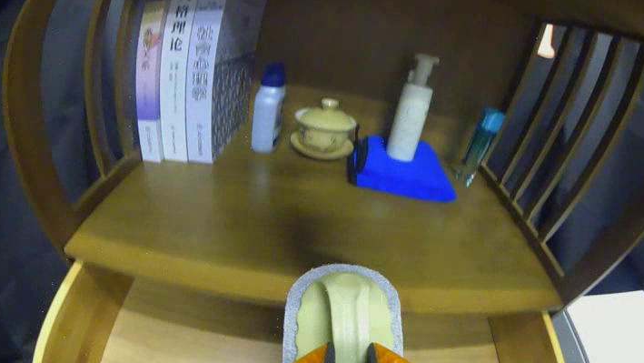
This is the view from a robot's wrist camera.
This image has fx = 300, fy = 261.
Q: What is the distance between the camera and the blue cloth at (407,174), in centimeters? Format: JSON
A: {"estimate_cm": 37.1}
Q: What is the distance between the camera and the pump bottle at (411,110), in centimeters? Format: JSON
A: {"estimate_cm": 36.5}
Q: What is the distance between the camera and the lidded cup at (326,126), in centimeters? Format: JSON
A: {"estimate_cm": 34.3}
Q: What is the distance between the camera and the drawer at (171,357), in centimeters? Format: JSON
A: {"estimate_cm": 24.0}
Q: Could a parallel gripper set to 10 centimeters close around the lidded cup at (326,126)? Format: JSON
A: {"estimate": true}
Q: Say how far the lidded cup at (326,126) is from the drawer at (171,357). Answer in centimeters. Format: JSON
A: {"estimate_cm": 35.0}
